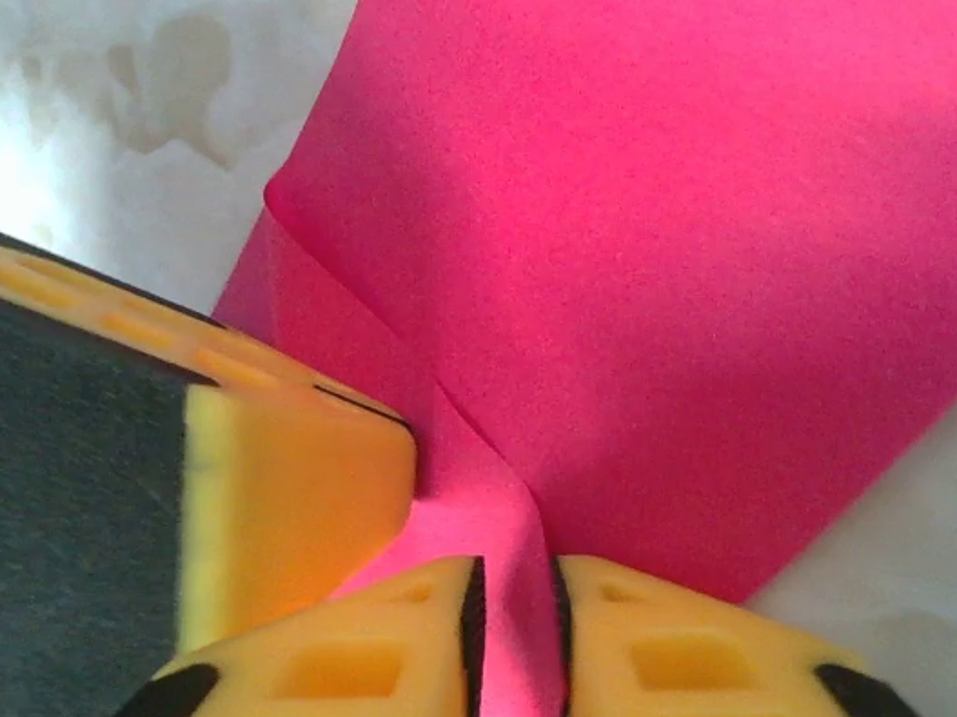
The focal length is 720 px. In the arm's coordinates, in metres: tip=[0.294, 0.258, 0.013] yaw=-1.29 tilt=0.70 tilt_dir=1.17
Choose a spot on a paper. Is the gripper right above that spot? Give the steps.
Paper: at (716, 204)
Spot straight below the gripper: (537, 579)
Gap right in the image ≈ 0.025 m
Gap up in the image ≈ 0.049 m
Image right, in the arm's axes = (cos(yaw), sin(yaw)) = (cos(-1.29), sin(-1.29)) = (0.277, -0.961)
Image up, in the arm's axes = (-sin(yaw), cos(yaw)) = (0.961, 0.277)
Move = gap right · image right + gap up · image up = 0.025 · (0.277, -0.961) + 0.049 · (0.961, 0.277) = (0.054, -0.010) m
Target = tip + move = (0.294, 0.258) + (0.054, -0.010) = (0.348, 0.248) m
Length of the move = √(0.054² + (-0.010)²) = 0.055 m
Lined up (within 0.02 m)? 0.055 ≥ 0.02, so no
